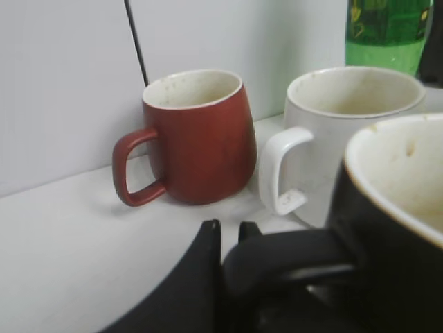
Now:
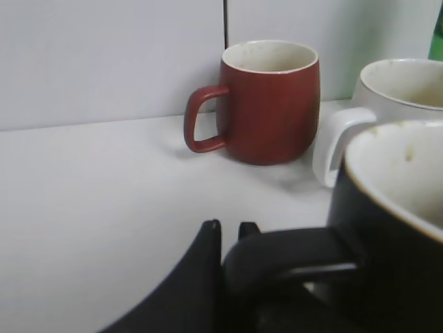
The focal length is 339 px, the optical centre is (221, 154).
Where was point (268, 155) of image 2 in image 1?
[213, 191]
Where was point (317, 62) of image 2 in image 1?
[242, 87]
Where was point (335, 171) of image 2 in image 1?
[284, 195]
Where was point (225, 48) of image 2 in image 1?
[146, 86]
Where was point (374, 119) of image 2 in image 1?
[311, 137]
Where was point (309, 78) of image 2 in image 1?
[238, 104]
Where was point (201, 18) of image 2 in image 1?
[113, 60]
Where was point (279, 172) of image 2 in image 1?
[229, 207]
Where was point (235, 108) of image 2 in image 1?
[168, 149]
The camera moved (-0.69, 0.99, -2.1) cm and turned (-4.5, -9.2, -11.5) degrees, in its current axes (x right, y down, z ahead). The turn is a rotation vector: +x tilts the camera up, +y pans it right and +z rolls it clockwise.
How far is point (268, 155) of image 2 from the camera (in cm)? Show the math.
In image 1: (213, 191)
Lens distortion: small
Corrected for the turn = (213, 191) rotated by (4.5, 9.2, 11.5) degrees = (263, 168)
Parallax in y = 168 - 155 = 13 px
Pixels from centre = 168 - 154 = 14 px
Depth = (focal length * move down - pixels from centre * move ahead) / parallax = (339 * 0.99 - 14 * (-2.1)) / 13 = (335.61 - (-29.4)) / 13 = 365.01 / 13 = 28.1 cm
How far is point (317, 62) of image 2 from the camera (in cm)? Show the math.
In image 1: (242, 87)
Lens distortion: small
Corrected for the turn = (242, 87) rotated by (4.5, 9.2, 11.5) degrees = (315, 68)
Parallax in y = 68 - 62 = 6 px, too small to triangulate
Depth by eye ≈ 26.1 cm
